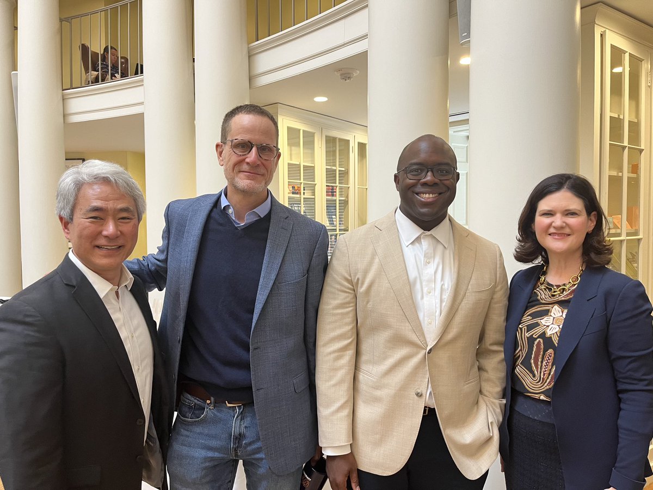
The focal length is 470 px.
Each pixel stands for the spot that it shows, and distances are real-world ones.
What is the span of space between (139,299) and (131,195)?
0.34m

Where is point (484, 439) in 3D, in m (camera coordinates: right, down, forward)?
(0.50, 0.62, 1.51)

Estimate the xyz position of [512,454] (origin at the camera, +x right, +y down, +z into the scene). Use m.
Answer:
(0.61, 0.68, 1.54)

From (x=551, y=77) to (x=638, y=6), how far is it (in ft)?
5.31

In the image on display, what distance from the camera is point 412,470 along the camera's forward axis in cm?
153

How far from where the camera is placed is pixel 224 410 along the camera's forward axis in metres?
1.55

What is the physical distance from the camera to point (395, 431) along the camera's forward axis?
1487 millimetres

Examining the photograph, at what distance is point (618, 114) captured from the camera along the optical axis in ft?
11.2

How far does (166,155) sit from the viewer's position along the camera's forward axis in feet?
16.5

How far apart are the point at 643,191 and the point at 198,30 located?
416cm

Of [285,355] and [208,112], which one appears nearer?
[285,355]

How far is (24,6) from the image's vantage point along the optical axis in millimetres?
6250

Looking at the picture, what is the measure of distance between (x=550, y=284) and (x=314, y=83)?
13.0ft

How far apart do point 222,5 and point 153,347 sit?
401cm

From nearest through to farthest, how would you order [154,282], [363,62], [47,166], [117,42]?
1. [154,282]
2. [363,62]
3. [47,166]
4. [117,42]

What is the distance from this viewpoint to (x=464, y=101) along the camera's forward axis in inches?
214

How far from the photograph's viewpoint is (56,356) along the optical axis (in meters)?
1.15

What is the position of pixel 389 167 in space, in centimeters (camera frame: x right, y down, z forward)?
(40, -49, 299)

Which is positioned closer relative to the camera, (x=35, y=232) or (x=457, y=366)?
(x=457, y=366)

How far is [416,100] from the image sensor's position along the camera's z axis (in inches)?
114

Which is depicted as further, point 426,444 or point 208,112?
point 208,112

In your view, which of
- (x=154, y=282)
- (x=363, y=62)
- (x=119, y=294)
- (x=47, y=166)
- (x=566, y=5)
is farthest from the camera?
(x=47, y=166)

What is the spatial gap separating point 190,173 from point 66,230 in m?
3.93
